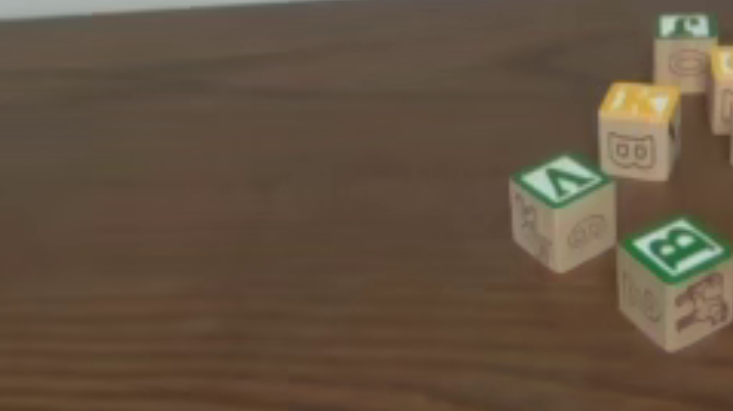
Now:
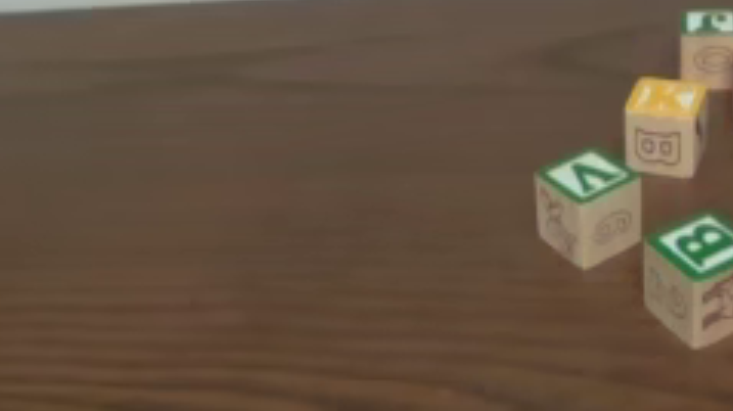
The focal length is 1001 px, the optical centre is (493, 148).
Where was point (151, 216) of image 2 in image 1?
[126, 225]
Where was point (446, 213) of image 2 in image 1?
[422, 219]
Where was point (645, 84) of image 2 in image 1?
[619, 88]
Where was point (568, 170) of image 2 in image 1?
[542, 174]
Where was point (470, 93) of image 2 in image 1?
[446, 98]
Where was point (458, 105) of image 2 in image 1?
[434, 111]
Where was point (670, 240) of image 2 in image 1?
[643, 244]
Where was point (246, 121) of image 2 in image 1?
[221, 128]
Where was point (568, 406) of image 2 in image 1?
out of view
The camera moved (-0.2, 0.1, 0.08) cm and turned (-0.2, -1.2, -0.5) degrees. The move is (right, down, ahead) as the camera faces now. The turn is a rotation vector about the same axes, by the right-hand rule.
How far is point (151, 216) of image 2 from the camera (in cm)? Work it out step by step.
Match in image 1: (126, 225)
Lens distortion: small
Corrected for the turn = (126, 225) rotated by (0.2, 1.2, 0.5) degrees = (149, 218)
Disparity in x = 149 − 151 = -2 px, too small to triangulate
Estimated depth ≈ 43.6 cm
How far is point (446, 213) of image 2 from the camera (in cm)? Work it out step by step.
Match in image 1: (422, 219)
Lens distortion: small
Corrected for the turn = (422, 219) rotated by (0.2, 1.2, 0.5) degrees = (442, 215)
Disparity in x = 442 − 446 = -4 px, too small to triangulate
Estimated depth ≈ 41.6 cm
